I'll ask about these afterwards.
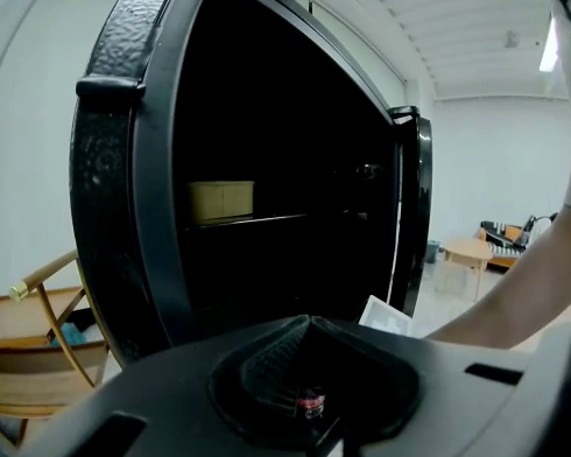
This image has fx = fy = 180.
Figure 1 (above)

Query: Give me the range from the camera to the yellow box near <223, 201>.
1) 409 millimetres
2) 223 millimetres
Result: 2)
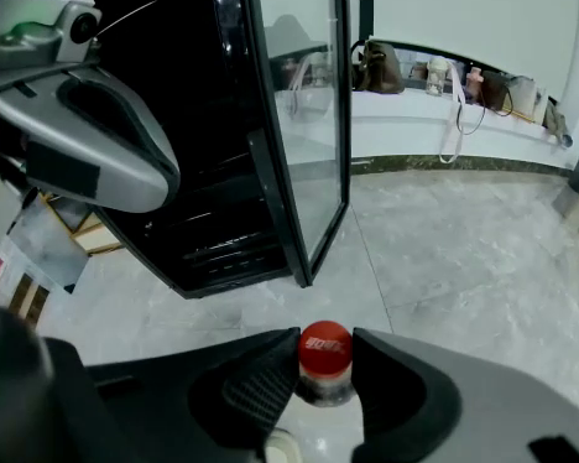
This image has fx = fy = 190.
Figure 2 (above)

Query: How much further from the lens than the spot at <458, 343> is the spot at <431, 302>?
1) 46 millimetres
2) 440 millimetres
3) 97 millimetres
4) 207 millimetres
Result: 3)
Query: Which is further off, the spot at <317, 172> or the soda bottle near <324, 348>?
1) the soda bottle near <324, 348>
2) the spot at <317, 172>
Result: 2)
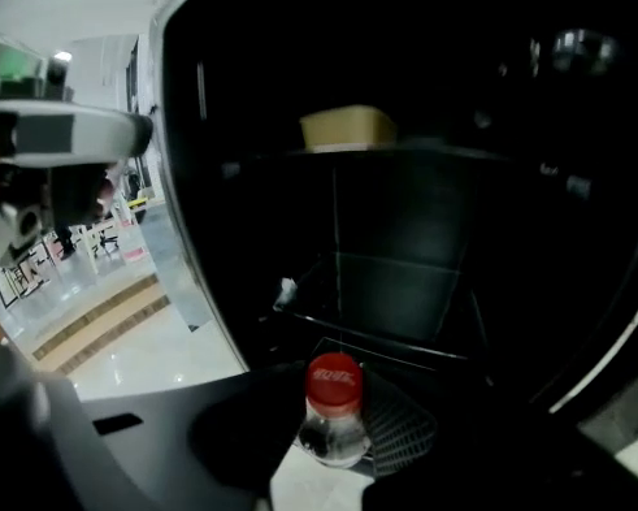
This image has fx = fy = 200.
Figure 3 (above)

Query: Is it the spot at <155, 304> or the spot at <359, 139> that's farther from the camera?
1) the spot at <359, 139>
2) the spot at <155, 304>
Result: 2)
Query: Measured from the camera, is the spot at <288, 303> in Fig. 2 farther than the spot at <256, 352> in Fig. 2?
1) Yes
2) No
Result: 1)
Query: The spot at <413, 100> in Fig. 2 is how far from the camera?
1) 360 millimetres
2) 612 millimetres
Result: 2)
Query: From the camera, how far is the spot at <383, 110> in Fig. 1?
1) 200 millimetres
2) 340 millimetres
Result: 1)
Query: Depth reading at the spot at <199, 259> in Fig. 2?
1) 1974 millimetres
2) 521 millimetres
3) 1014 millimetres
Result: 2)
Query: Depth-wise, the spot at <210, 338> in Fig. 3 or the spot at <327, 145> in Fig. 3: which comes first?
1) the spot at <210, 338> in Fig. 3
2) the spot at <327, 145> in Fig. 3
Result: 2)
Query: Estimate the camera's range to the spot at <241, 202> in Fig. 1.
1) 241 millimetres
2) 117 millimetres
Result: 1)
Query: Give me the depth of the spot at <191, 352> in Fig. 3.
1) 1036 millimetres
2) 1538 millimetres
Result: 1)
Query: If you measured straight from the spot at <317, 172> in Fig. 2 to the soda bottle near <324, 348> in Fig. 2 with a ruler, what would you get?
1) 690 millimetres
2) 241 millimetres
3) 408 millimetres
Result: 3)
